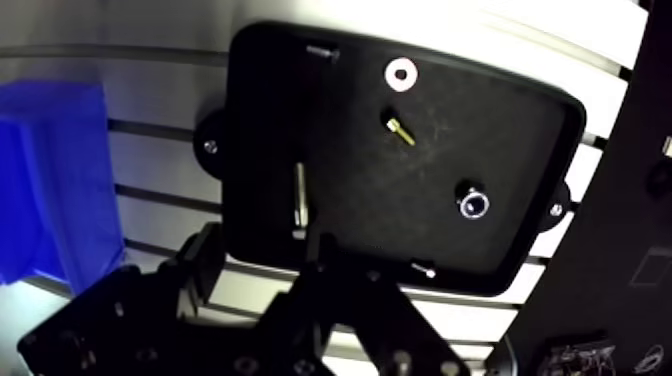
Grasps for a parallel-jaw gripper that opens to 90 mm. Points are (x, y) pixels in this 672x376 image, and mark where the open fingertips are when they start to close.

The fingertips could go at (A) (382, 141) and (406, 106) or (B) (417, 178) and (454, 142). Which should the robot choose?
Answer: A

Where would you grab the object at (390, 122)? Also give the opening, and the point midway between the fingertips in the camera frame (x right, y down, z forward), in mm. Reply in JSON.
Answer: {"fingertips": [[379, 148], [416, 107]], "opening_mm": 31, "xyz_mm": [36, -39, 208]}

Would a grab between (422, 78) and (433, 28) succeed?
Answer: Yes

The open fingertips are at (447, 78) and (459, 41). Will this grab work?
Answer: Yes

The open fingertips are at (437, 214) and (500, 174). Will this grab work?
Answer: Yes

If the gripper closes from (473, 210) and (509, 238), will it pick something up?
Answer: No

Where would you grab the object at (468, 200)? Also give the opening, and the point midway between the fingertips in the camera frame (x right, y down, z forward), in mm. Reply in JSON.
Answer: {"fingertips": [[442, 211], [497, 182]], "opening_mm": 39, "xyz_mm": [85, -1, 225]}

